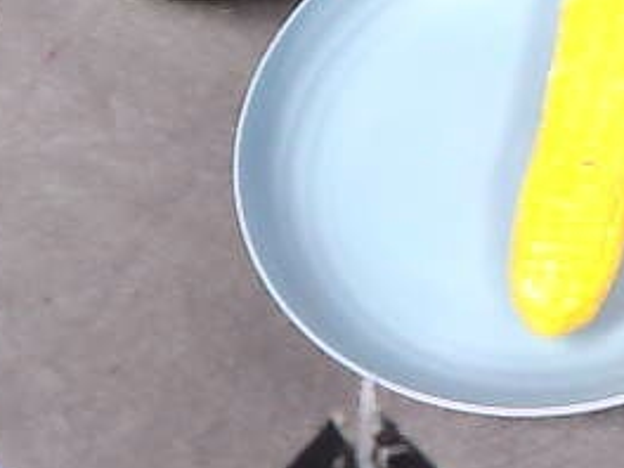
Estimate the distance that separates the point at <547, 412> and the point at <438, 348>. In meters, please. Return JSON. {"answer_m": 0.047}
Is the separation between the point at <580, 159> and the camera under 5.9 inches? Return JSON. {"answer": false}
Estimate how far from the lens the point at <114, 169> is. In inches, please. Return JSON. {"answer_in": 16.2}
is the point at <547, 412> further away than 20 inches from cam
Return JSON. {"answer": false}
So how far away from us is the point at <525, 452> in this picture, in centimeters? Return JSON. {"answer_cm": 31.4}
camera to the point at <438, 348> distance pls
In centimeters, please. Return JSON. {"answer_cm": 33.1}
